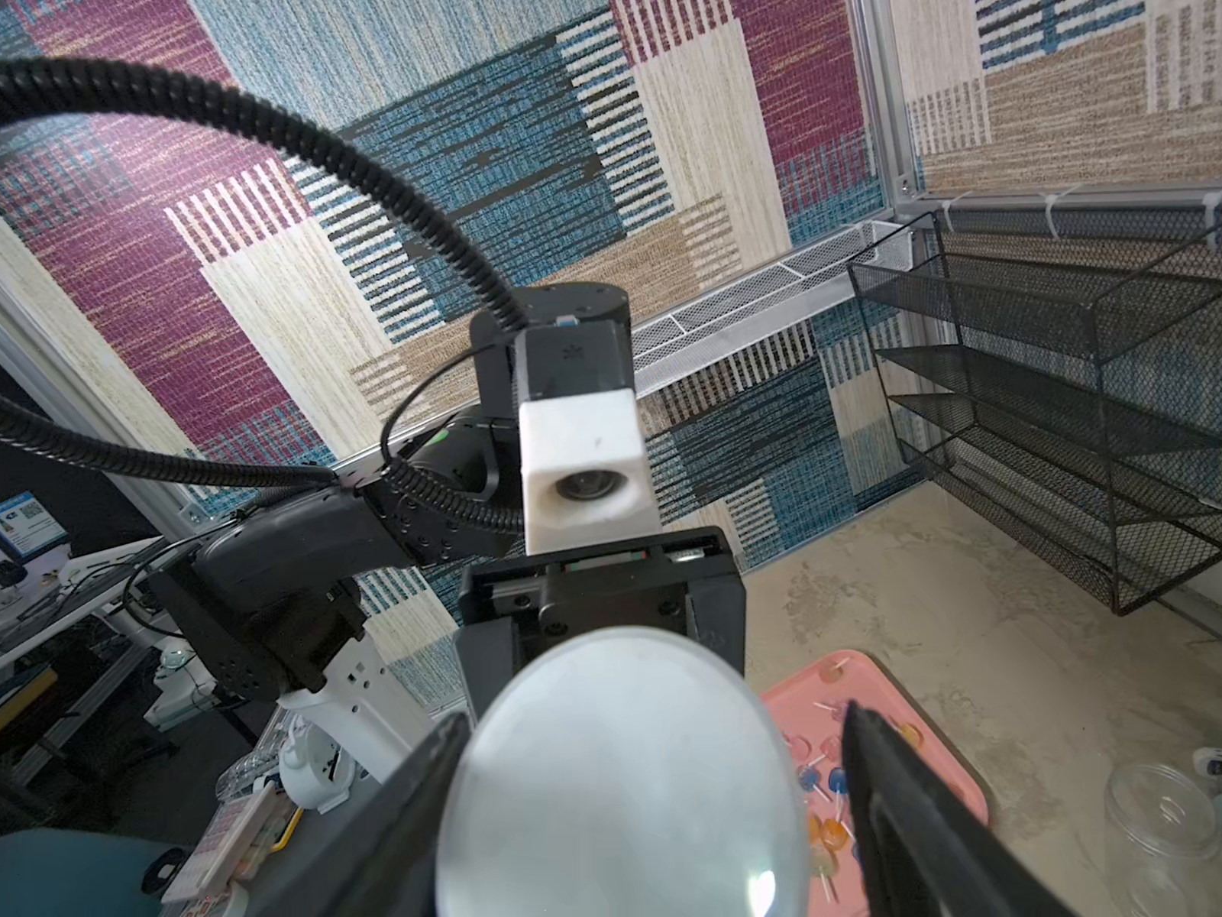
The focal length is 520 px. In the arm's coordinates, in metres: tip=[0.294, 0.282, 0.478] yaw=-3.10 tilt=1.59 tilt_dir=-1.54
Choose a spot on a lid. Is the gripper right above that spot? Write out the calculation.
Lid: pixel (1155, 804)
Going straight down, the gripper lands: below the picture
Offset right in the picture ≈ 0.214 m
Offset up in the picture ≈ 0.150 m
Picture right, in the arm's axes = (cos(yaw), sin(yaw)) = (cos(-3.10), sin(-3.10)) = (-0.999, -0.042)
Picture up, in the arm's axes = (-sin(yaw), cos(yaw)) = (0.042, -0.999)
Move = offset right × picture right + offset up × picture up = 0.214 × (-0.999, -0.042) + 0.150 × (0.042, -0.999) = (-0.207, -0.159) m
Target = tip + move = (0.294, 0.282) + (-0.207, -0.159) = (0.087, 0.123) m
Length of the move = √((-0.207)² + (-0.159)²) = 0.261 m
Lined up (within 0.02 m)? 0.261 ≥ 0.02, so no
